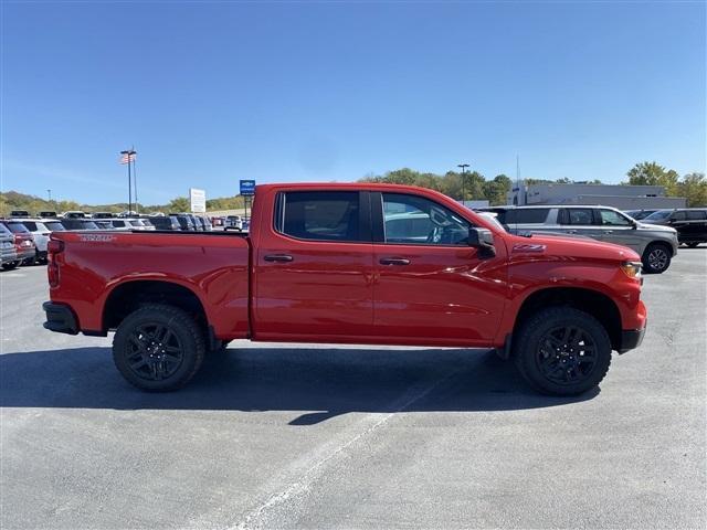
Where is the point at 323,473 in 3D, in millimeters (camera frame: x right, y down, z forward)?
(-205, 1406, 3541)

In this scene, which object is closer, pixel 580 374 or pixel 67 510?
pixel 67 510

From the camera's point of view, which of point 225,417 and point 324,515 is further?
point 225,417

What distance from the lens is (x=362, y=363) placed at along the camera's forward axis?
6102 mm

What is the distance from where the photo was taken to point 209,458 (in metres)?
3.77

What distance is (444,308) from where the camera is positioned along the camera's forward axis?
4.78m

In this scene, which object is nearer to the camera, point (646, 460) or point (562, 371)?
point (646, 460)

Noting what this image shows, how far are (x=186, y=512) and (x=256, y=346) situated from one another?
12.9ft

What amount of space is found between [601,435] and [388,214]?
8.44 feet

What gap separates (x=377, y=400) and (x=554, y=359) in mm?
1693

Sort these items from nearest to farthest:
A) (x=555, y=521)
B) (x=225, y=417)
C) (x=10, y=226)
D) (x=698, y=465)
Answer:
1. (x=555, y=521)
2. (x=698, y=465)
3. (x=225, y=417)
4. (x=10, y=226)

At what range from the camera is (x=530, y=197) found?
213ft

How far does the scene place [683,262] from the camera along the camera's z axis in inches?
701

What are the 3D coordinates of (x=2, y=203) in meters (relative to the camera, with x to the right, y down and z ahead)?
(-52.91, -9.25, 79.12)

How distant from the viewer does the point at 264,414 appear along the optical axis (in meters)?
4.57

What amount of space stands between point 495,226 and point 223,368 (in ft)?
11.0

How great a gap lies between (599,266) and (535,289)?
2.02 ft

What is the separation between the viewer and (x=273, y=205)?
5.03m

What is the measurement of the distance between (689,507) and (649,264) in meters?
13.1

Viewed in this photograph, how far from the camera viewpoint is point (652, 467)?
3.58 m

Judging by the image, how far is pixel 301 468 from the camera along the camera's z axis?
361cm

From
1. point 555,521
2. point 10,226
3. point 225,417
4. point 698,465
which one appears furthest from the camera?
point 10,226

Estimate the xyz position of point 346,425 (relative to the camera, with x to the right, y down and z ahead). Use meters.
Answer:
(-0.06, 1.33, 4.32)
